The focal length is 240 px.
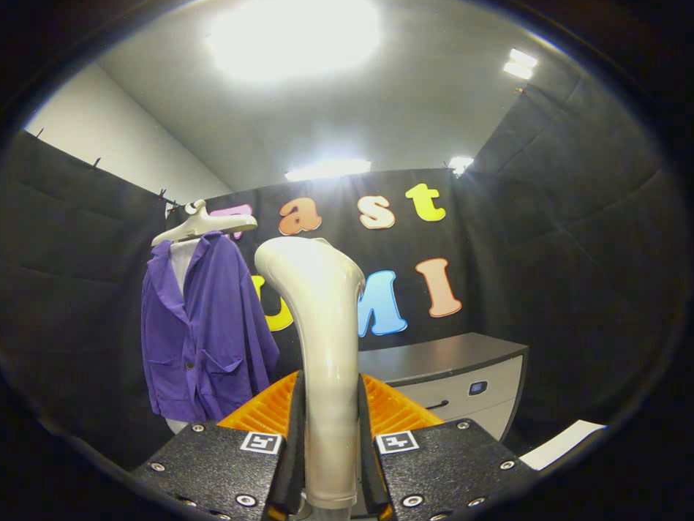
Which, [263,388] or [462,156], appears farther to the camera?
[462,156]

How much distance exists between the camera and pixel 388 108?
2.047 meters

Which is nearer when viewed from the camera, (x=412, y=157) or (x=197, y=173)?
(x=197, y=173)

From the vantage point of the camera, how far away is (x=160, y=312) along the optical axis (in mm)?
478

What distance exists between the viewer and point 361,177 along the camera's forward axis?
1.342 metres

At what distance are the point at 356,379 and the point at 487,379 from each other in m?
0.461

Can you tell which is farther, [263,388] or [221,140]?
[221,140]

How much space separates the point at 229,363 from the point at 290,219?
0.953m

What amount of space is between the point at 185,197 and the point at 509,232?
2833mm

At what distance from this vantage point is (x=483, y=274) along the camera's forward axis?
0.952m

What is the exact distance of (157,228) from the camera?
118.2 cm

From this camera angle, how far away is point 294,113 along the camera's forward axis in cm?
202.3

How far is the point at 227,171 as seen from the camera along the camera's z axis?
2900 millimetres

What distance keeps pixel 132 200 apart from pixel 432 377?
171.0 cm

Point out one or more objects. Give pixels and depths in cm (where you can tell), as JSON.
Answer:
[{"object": "upright garment steamer", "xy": [322, 348], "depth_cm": 12.4}, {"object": "hanger", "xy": [201, 224]}, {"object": "grey cabinet", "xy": [461, 377], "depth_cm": 40.1}, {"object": "purple jacket", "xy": [205, 326], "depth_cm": 46.9}]

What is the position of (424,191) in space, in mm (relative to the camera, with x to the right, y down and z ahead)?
(439, -445, 1250)

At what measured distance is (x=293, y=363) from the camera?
91.5 cm

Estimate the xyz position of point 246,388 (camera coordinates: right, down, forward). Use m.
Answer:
(-0.223, 0.331, 0.432)
